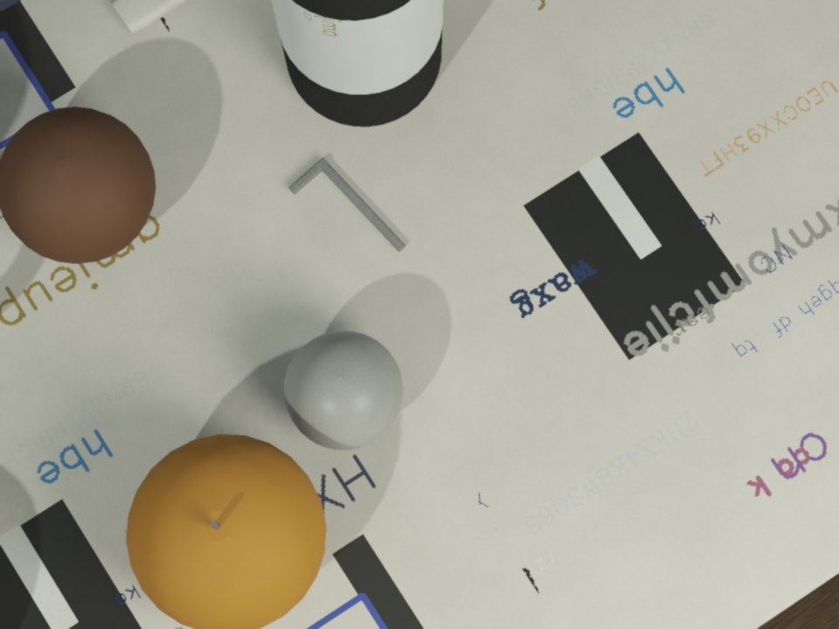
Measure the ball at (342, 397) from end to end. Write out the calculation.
True size ≈ 4.2 cm
Opposite edges: (339, 449), (347, 331)
Apparent size = sqrt((347 - 339)^2 + (449 - 331)^2) = 118 px
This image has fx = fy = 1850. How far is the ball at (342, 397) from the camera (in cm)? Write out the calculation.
Distance = focal length * true size / apparent size = 1850 * 4.2 / 118 = 65.8 cm
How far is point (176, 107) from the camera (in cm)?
70.6
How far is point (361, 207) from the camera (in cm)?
69.5
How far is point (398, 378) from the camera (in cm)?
65.6
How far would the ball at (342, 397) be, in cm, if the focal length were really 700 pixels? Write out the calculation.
Distance = focal length * true size / apparent size = 700 * 4.2 / 118 = 24.9 cm
